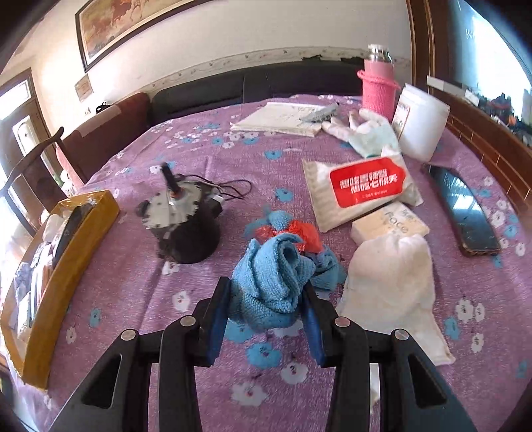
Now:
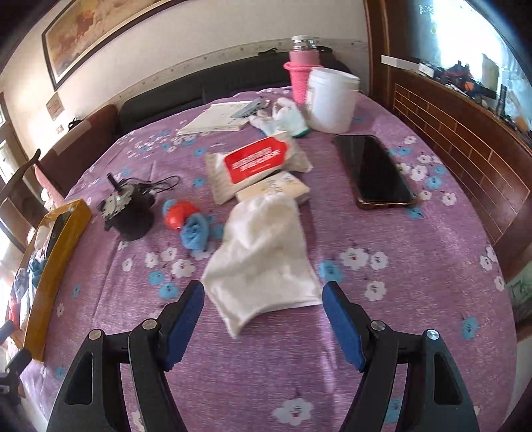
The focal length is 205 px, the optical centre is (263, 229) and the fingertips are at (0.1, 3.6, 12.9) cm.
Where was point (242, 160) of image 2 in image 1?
[352, 179]
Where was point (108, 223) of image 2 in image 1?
[158, 236]
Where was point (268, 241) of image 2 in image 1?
[415, 297]
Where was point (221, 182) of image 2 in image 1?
[324, 203]
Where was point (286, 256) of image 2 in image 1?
[422, 312]
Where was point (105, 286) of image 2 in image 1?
[145, 326]
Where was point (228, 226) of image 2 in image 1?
[355, 269]
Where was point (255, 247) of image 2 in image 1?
[401, 304]
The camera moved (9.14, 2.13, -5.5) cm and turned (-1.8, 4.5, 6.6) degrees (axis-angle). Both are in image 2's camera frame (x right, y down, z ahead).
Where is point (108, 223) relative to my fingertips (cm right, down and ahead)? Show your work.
Match in image 1: (158, 236)
Lens distortion: too large to triangulate
Depth ≈ 20.0 cm
Right of the camera ≈ -19.1 cm
Down from the camera ≈ -0.8 cm
Offset = (right, down, depth) - fingertips = (-19.1, -0.8, 20.0) - (0.1, 3.6, 12.9) = (-19.2, -4.4, 7.1) cm
Between the fingers? no
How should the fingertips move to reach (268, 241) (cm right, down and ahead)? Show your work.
Match in image 1: (415, 297)
Lens distortion: too large to triangulate
Depth ≈ 16.5 cm
Right of the camera = (x - centre x) · depth / focal length = (268 - 263) · 16.5 / 205 = 0.4 cm
Down from the camera = (y - centre y) · depth / focal length = (241 - 229) · 16.5 / 205 = 1.0 cm
Offset = (right, down, depth) - fingertips = (0.4, 1.0, 16.5) - (0.1, 3.6, 12.9) = (0.3, -2.6, 3.6) cm
Between the fingers? no
